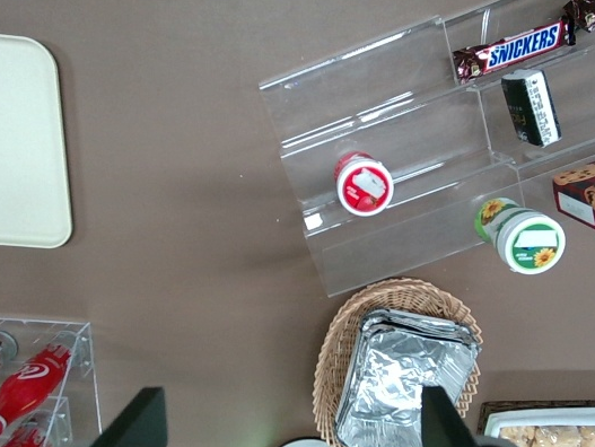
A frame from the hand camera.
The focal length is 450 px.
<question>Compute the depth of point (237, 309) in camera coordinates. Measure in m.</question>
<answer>0.632 meters</answer>
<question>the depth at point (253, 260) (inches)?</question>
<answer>24.1 inches</answer>
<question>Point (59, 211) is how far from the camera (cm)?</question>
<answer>59.1 centimeters</answer>
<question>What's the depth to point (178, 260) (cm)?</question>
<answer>61.4 centimeters</answer>
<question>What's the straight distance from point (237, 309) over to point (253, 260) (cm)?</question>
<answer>7.8 centimeters</answer>
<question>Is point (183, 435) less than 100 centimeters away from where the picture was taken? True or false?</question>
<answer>true</answer>
